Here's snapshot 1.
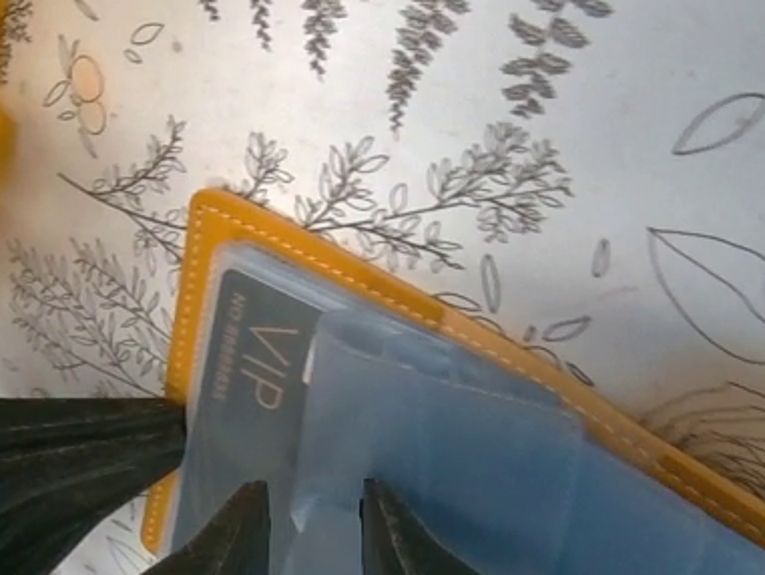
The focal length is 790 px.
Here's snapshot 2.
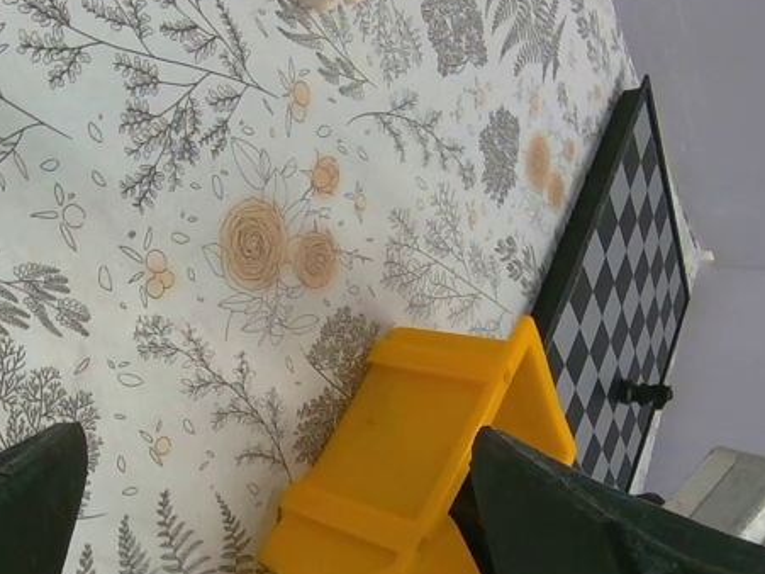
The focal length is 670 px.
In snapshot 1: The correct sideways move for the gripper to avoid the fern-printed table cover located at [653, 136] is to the left.
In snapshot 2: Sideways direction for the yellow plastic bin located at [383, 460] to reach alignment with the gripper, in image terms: left.
